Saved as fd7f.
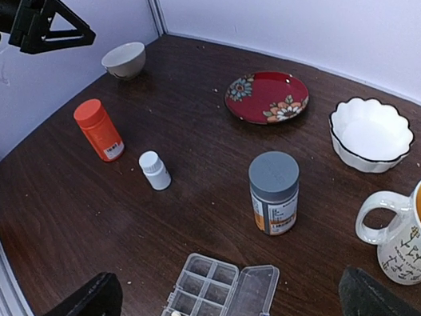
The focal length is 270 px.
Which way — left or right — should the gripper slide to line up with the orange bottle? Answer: left
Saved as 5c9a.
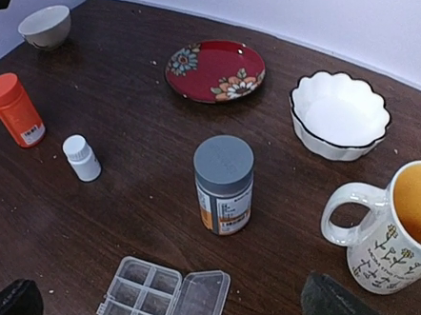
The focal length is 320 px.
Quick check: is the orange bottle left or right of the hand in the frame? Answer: left
